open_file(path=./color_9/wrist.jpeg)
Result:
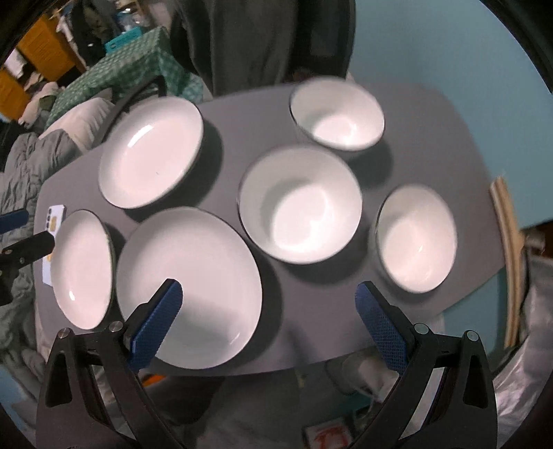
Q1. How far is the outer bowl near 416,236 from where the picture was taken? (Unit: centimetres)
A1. 21.8

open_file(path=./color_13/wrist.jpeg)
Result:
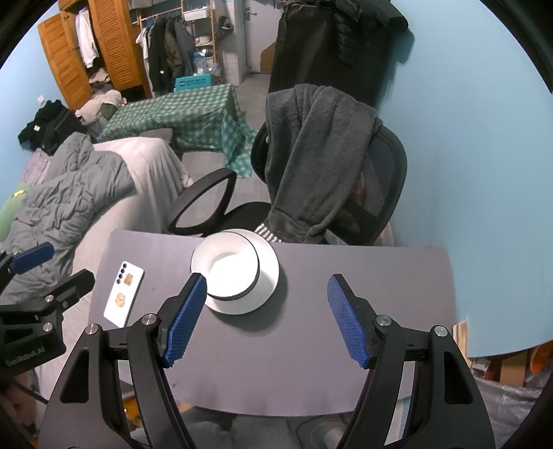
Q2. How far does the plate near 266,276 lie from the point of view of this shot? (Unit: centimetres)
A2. 38.8

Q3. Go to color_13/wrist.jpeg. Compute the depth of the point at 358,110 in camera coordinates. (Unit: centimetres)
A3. 38.8

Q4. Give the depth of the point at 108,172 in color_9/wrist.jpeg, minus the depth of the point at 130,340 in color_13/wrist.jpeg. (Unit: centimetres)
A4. 16.2

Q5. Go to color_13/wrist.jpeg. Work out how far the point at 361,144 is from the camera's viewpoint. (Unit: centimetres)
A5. 41.4

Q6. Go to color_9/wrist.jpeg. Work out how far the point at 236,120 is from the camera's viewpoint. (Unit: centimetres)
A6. 26.7

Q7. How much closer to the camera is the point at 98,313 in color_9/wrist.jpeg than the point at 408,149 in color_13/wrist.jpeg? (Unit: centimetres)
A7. 42.3

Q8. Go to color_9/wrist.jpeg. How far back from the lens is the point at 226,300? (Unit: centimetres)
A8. 20.9

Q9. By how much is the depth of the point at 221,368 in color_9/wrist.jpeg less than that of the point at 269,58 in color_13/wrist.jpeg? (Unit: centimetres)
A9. 186.9

